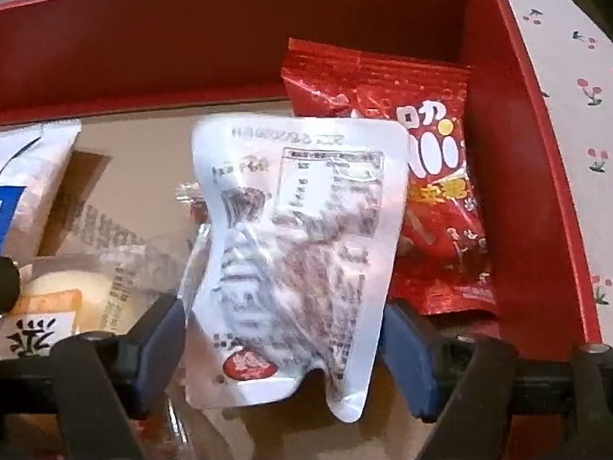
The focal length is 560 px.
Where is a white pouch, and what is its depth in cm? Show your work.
Pixel: (297, 251)
Endpoints: (206, 262), (392, 272)
Size in pixels = √((392 − 206)² + (272 − 262)²) = 186 px
Actual size ≈ 4.9 cm
Depth = focal length × actual size ÷ size in pixels = 560 × 4.9 ÷ 186 = 14.8 cm
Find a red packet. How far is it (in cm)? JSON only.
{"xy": [426, 184], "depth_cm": 19.5}
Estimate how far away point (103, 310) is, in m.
0.159
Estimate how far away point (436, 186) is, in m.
0.195
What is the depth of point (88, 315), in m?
0.157
